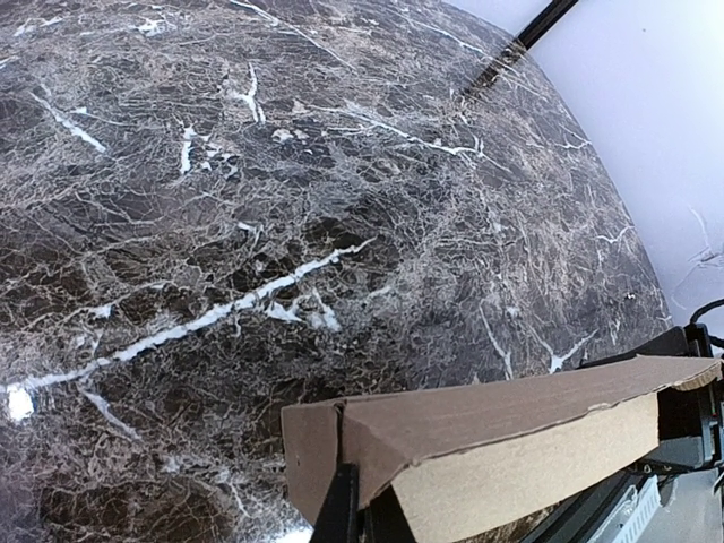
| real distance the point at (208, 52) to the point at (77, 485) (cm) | 30.7 |
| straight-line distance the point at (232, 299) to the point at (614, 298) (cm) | 43.8 |
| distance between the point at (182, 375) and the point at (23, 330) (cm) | 8.7 |
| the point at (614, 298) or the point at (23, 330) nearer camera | point at (23, 330) |
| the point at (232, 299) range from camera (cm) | 20.1 |
